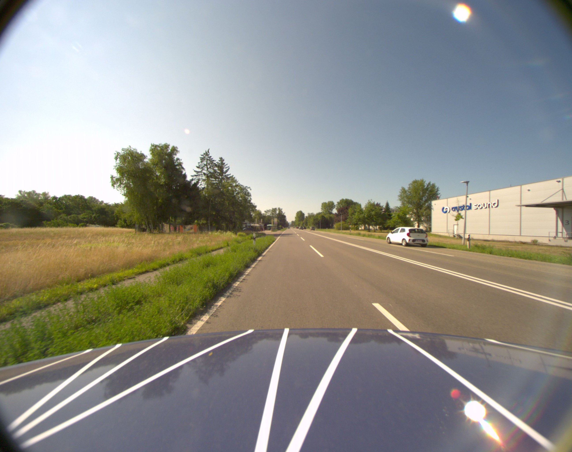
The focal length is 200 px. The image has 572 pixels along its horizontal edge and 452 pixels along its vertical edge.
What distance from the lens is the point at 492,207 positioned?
37512mm

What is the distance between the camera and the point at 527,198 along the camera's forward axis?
31897mm

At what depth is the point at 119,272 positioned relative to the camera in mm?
7456

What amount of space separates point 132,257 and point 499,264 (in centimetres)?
1581

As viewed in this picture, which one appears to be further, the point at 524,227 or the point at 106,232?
the point at 524,227

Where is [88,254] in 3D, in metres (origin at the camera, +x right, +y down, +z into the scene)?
(-8.02, 1.06, 8.11)

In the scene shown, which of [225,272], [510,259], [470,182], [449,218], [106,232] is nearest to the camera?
[225,272]

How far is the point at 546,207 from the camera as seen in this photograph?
1108 inches

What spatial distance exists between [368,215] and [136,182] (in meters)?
50.4

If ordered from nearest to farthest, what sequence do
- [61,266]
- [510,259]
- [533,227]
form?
[61,266] → [510,259] → [533,227]

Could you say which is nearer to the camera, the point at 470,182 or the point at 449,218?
the point at 470,182

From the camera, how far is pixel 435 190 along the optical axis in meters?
62.3

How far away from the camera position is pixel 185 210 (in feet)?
123

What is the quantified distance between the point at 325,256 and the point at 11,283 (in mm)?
10620

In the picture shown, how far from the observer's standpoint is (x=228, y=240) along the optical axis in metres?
21.1

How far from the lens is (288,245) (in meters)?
17.2

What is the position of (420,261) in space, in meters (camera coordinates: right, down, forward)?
(5.90, 1.48, 8.90)

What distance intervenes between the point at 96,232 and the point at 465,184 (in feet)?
137

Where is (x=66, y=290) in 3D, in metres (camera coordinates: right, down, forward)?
(-5.91, 1.68, 5.39)

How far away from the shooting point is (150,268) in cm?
785

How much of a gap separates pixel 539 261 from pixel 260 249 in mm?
13683

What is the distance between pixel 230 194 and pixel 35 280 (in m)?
34.8

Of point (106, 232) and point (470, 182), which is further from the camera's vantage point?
point (106, 232)
